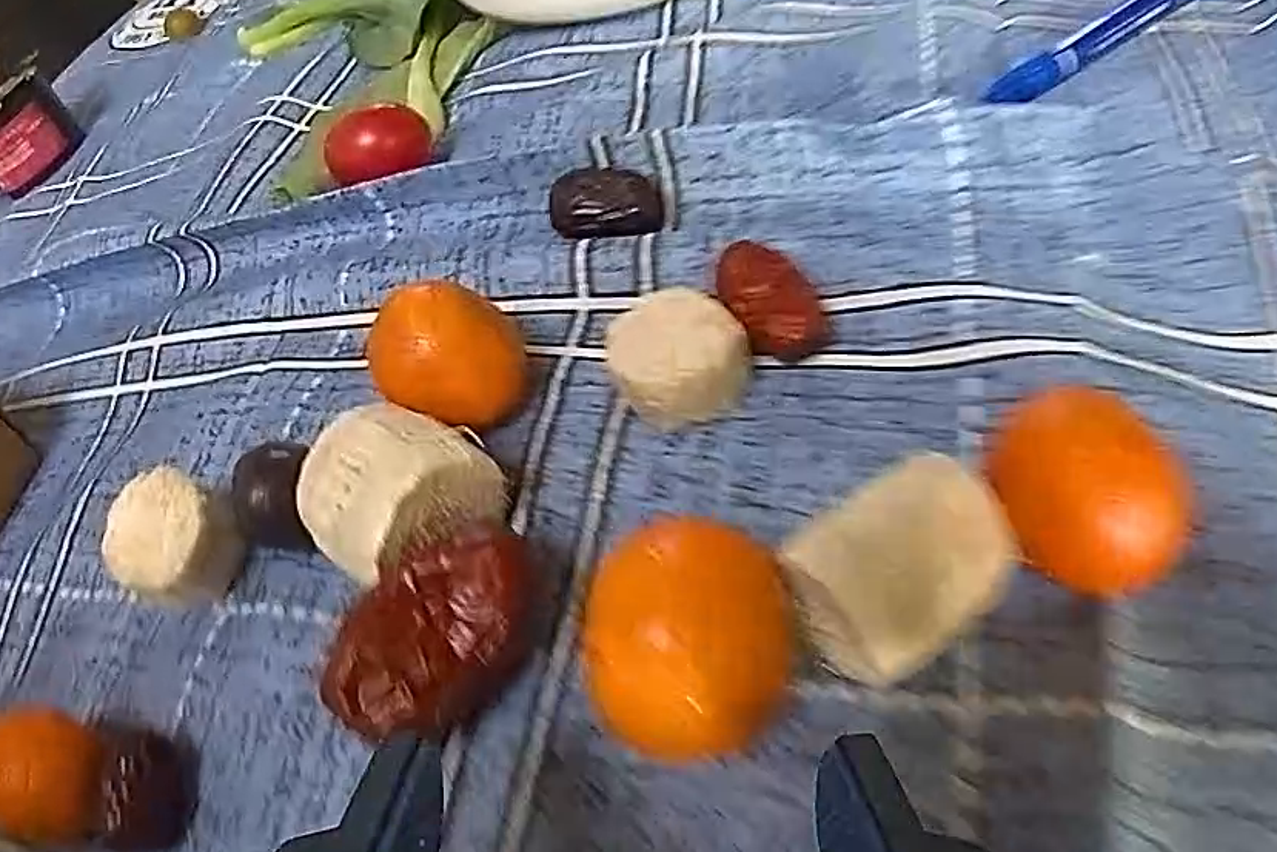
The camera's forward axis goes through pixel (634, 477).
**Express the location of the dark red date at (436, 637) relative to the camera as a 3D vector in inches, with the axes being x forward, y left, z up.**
[6.0, 1.2, -0.8]

